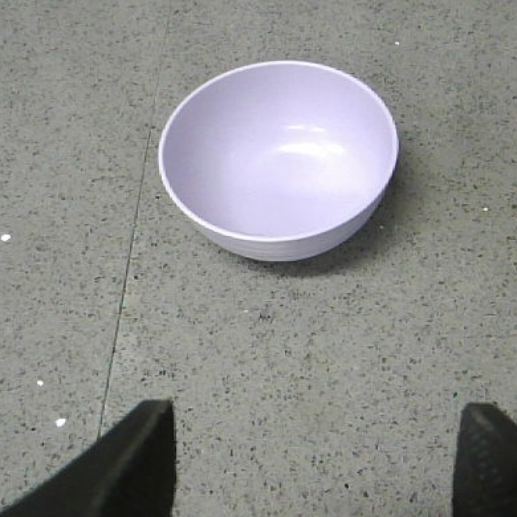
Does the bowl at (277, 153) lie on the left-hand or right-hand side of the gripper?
Left
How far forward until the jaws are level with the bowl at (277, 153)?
12.6 inches
